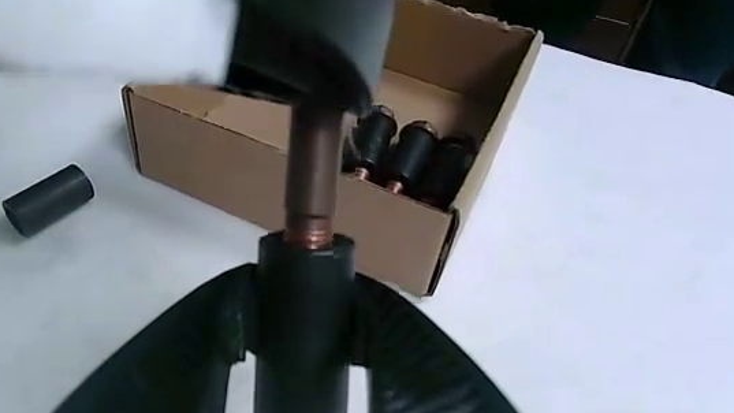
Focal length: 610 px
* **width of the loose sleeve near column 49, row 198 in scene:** 0.02 m.
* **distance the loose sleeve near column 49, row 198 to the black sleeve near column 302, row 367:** 0.19 m.
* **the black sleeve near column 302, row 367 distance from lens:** 0.13 m.
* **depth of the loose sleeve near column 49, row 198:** 0.27 m.
